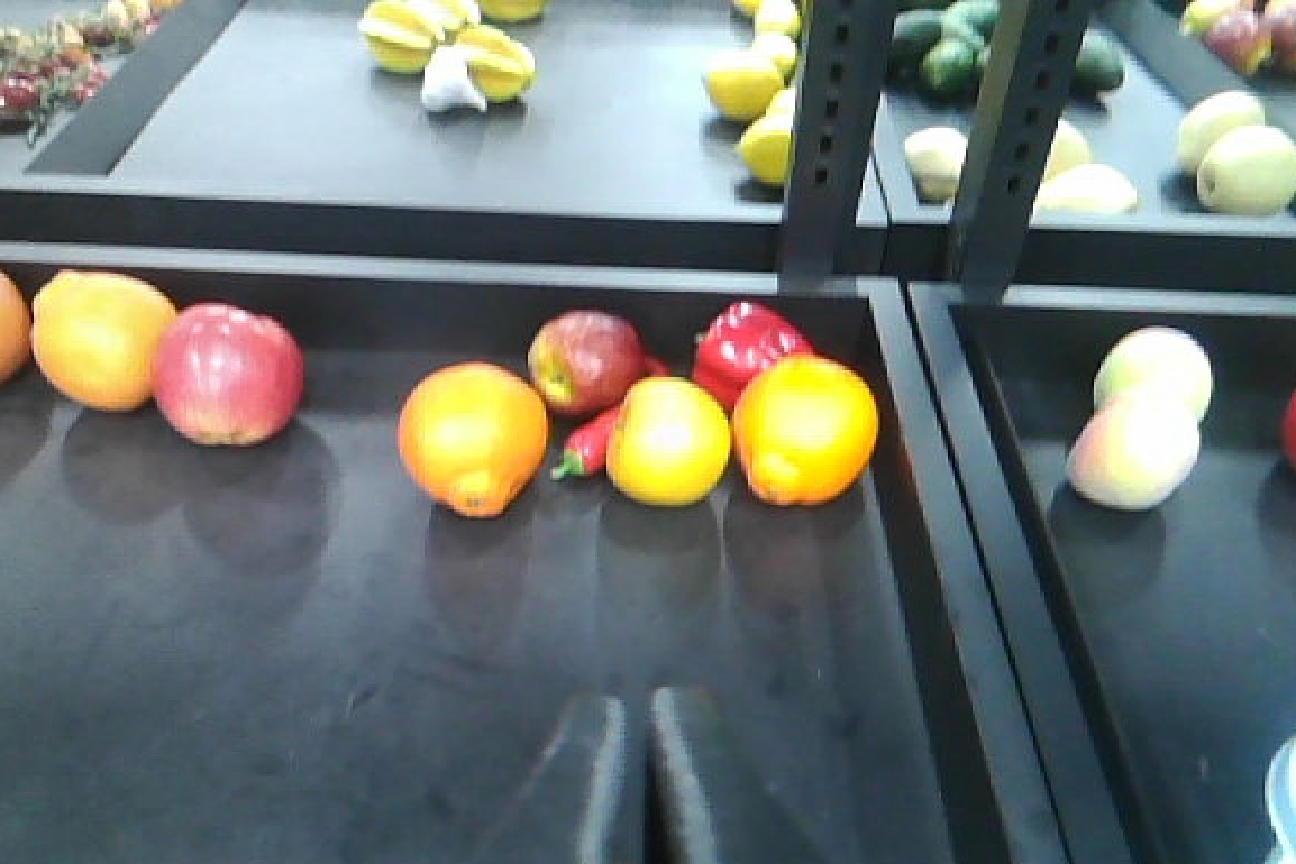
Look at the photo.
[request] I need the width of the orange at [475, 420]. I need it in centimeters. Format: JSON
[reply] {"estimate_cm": 9.0}
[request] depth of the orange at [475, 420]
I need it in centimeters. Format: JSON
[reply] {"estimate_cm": 67.9}
